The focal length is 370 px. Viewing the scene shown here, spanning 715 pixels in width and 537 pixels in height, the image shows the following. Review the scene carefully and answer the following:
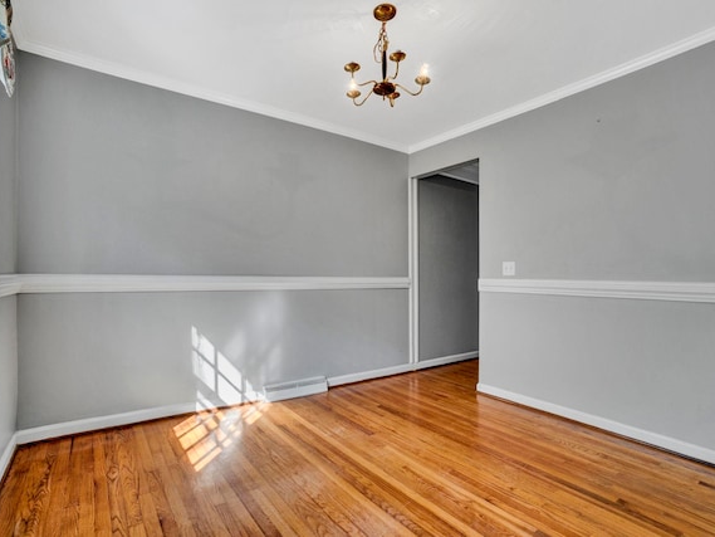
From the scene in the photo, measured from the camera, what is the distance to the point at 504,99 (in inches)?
123

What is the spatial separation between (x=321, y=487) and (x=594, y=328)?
221 cm

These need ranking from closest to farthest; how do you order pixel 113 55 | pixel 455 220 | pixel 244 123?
pixel 113 55 → pixel 244 123 → pixel 455 220

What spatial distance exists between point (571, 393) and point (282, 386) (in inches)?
90.5

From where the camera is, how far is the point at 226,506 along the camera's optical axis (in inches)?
68.4

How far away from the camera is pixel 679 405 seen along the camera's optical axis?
2.38m

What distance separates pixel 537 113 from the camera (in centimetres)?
312

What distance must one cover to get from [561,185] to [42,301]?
12.4 ft

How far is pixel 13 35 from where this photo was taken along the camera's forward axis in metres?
2.15

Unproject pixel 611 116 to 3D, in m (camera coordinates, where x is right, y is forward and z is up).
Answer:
(1.79, 2.70, 1.07)

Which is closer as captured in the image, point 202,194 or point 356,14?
point 356,14

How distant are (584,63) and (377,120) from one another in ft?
5.36

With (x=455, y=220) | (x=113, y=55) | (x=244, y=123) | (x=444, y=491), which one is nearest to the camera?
(x=444, y=491)

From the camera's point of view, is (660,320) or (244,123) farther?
(244,123)

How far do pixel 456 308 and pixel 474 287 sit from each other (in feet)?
1.47

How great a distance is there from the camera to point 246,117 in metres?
3.12

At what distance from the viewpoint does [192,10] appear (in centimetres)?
202

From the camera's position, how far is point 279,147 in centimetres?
330

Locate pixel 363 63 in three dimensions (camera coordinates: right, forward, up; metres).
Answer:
(0.04, 2.56, 1.41)

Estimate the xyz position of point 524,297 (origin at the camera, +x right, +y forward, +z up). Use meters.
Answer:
(1.41, 3.21, -0.25)

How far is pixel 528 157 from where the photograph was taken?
3178mm

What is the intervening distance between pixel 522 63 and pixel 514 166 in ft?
2.91

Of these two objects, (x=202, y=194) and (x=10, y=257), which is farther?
(x=202, y=194)
